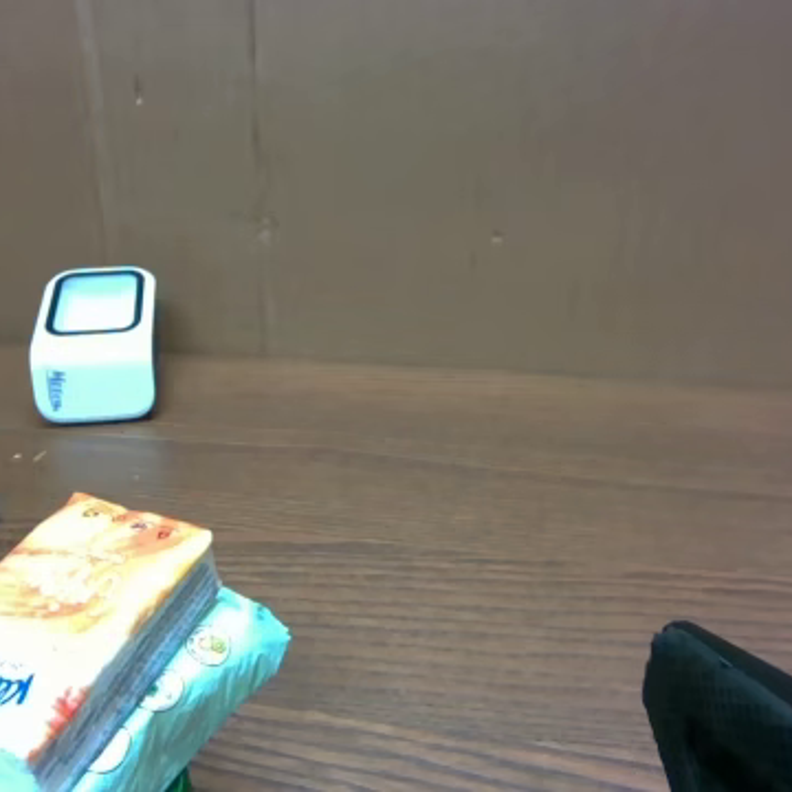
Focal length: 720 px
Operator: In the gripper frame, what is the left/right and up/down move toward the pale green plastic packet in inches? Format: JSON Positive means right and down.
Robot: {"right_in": -0.9, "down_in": 3.1}
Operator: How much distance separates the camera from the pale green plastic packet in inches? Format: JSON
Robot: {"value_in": 7.8}
